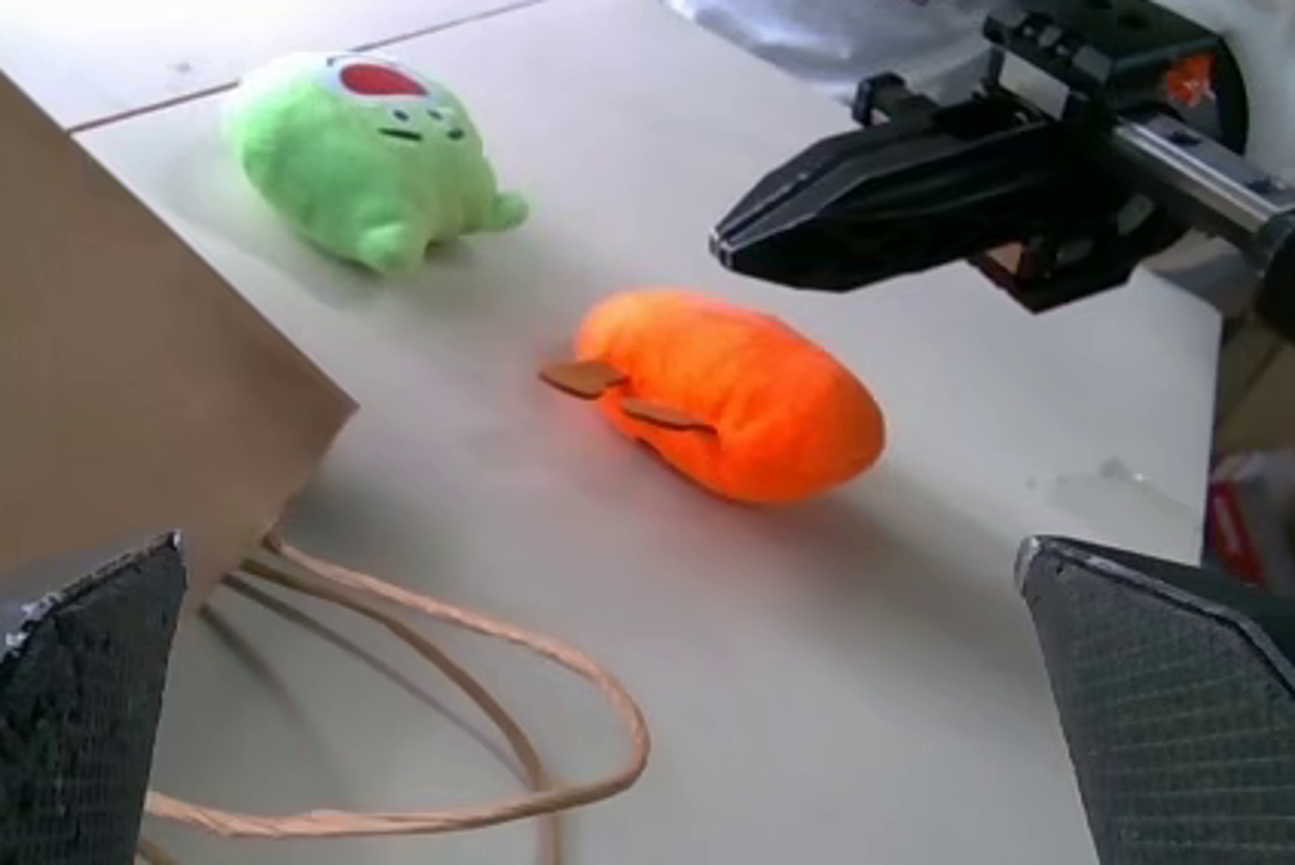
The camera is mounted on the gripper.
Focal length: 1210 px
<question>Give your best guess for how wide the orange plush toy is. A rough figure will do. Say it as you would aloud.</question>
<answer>Fifty-two millimetres.</answer>
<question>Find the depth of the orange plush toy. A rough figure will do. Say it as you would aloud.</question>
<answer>Three hundred thirty-five millimetres.</answer>
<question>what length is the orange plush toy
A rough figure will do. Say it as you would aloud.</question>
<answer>Ninety-four millimetres.</answer>
